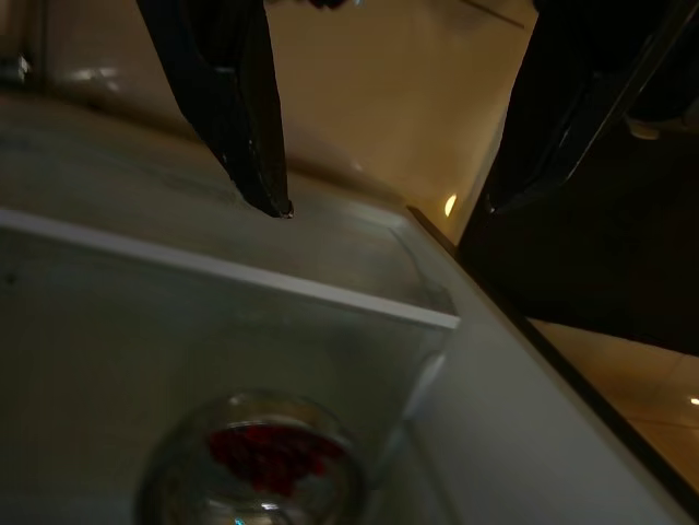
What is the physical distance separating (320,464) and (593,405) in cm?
20.2

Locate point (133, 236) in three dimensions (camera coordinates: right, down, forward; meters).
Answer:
(-0.137, -0.019, 0.278)

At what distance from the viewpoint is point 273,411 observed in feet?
1.041

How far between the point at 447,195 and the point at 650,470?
43.0 centimetres

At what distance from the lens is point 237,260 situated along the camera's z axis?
295mm

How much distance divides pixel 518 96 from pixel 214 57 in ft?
0.194

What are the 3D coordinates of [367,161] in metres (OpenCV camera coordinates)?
(0.025, -0.131, 0.545)

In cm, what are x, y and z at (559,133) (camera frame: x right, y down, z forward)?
(3.7, -2.3, 7.6)

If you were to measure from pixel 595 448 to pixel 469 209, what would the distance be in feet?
1.394

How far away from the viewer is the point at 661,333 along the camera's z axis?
792 millimetres

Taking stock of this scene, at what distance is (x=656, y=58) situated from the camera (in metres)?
0.065

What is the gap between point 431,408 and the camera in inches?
14.57

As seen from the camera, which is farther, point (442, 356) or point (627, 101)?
point (442, 356)

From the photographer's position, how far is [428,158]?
561mm

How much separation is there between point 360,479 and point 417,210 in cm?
33.5

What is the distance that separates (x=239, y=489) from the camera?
0.337 m

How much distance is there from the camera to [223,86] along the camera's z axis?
6.8 cm

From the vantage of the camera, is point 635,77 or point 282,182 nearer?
point 635,77

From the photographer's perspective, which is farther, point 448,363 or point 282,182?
point 448,363

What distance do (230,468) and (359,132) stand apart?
387 mm

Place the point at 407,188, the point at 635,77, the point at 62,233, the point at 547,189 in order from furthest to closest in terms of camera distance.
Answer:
the point at 407,188
the point at 62,233
the point at 547,189
the point at 635,77

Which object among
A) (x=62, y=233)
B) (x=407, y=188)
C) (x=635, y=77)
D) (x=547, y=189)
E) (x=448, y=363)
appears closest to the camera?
(x=635, y=77)

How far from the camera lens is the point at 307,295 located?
305 mm
